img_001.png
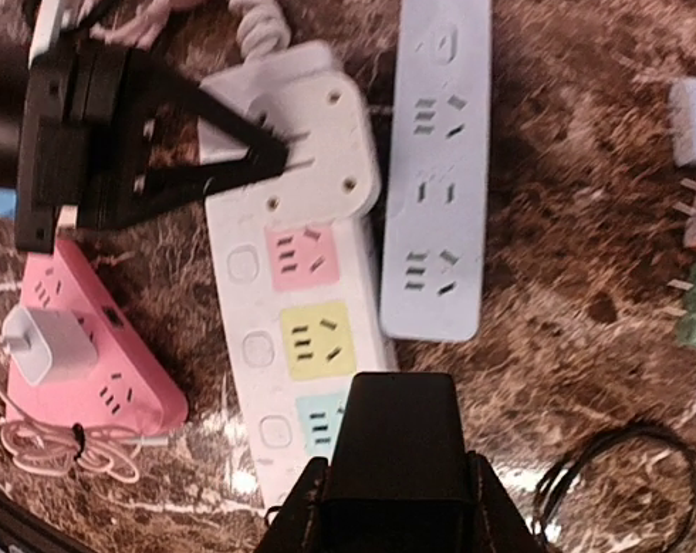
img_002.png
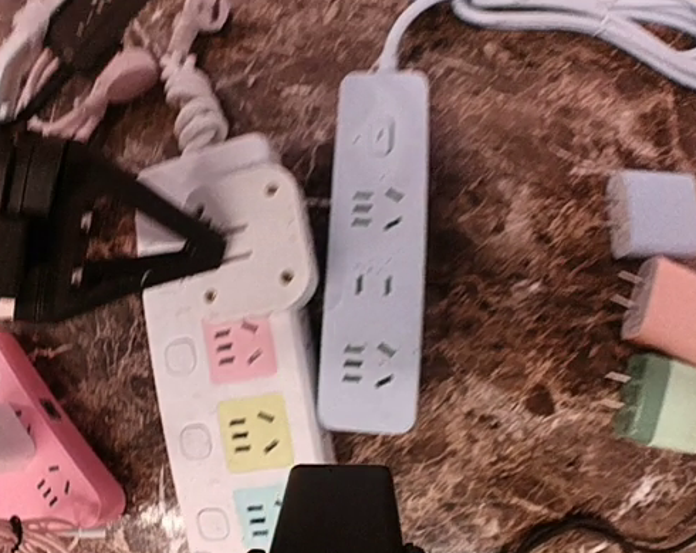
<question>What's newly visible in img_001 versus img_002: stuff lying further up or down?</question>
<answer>down</answer>
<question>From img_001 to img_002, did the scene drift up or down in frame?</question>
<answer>down</answer>
